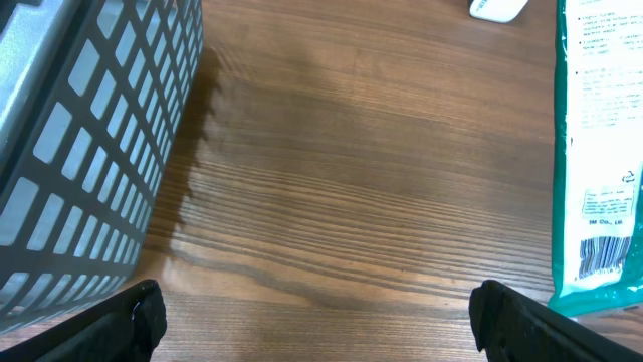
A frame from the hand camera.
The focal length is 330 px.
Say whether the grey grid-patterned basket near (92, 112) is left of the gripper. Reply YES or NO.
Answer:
YES
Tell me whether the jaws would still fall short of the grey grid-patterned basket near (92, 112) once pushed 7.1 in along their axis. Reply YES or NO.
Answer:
NO
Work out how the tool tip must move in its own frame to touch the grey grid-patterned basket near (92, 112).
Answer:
5.2 in to the left, then 1.0 in up, then 4.5 in forward
